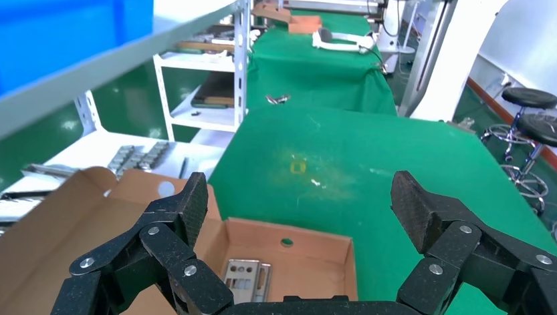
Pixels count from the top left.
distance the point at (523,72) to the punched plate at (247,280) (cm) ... 305.4
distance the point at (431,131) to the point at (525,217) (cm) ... 29.2
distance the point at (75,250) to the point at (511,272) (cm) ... 42.0
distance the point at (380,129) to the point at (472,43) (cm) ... 116.7
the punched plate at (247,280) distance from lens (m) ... 0.374
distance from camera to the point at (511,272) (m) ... 0.094
